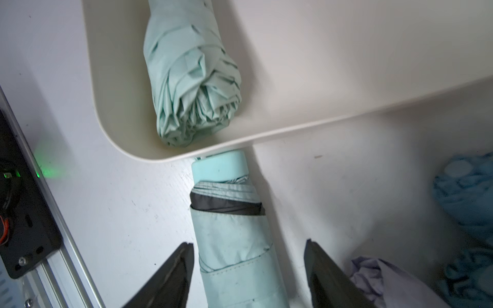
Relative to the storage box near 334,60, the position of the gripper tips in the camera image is lower.
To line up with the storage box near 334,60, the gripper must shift right.
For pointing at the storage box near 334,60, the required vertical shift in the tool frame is up.
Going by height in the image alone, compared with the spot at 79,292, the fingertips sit higher.
